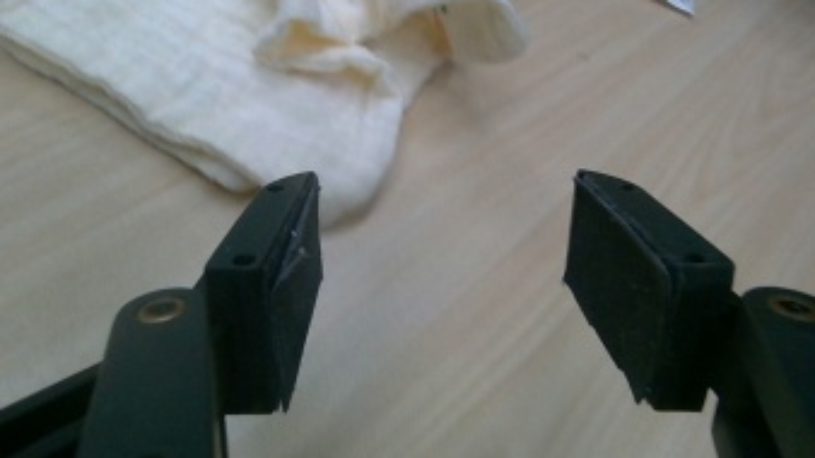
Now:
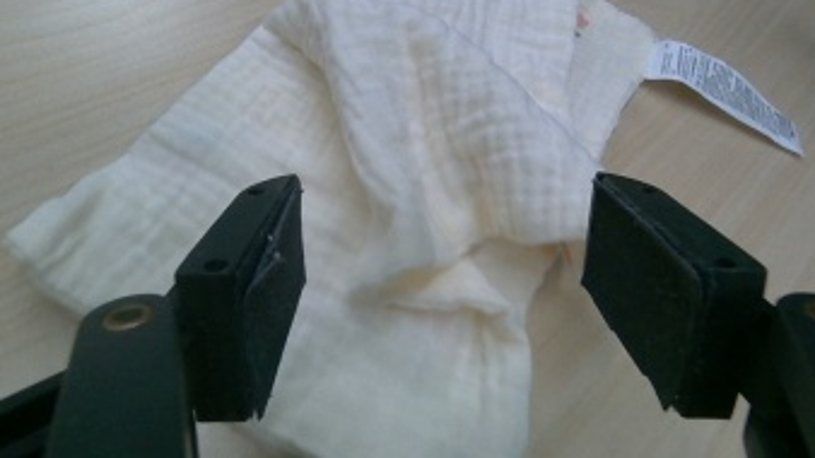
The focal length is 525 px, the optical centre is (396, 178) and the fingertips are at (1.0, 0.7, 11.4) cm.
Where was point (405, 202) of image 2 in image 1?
out of view
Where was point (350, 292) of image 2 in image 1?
[255, 59]
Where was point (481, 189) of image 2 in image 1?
out of view
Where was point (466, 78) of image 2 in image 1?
out of view
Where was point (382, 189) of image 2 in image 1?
out of view
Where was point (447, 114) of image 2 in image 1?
out of view
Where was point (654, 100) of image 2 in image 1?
out of view
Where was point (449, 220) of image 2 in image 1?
[343, 11]
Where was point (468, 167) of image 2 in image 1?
out of view
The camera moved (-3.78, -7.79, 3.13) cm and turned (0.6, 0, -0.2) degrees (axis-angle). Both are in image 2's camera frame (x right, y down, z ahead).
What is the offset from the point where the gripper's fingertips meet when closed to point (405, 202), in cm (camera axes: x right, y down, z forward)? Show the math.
Match in image 1: out of view, so can't triangulate
Estimated depth ≈ 16.6 cm
Right of the camera = (x - centre x) · depth / focal length = (405 - 396) · 16.6 / 525 = 0.3 cm
Down from the camera = (y - centre y) · depth / focal length = (202 - 178) · 16.6 / 525 = 0.8 cm
From the fingertips = (right, down, depth) - fingertips = (0.3, 0.8, 16.6) - (1.0, 0.7, 11.4) = (-0.7, 0.1, 5.2) cm
Is that point where the fingertips would close? no
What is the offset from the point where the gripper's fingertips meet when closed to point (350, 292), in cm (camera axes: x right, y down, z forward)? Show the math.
Match in image 1: (255, 59)
Lens distortion: small
With the camera's turn undone = (255, 59) rotated by (-0.6, 0, 0.2) degrees = (256, 64)
Shift in y = 64 - 292 = -228 px
Pixels from centre = 64 - 178 = -114 px
Depth = (focal length · move down - pixels from centre · move ahead) / shift = (525 · (-7.79) - (-114) · 3.13) / (-228) = (-4089.75 - (-356.82)) / (-228) = -3732.93 / (-228) = 16.4 cm
Right of the camera = (x - centre x) · depth / focal length = (350 - 396) · 16.4 / 525 = -1.4 cm
Down from the camera = (y - centre y) · depth / focal length = (292 - 178) · 16.4 / 525 = 3.6 cm
From the fingertips = (right, down, depth) - fingertips = (-1.4, 3.6, 16.4) - (1.0, 0.7, 11.4) = (-2.4, 2.9, 5.0) cm
Is that point where the fingertips would close? no
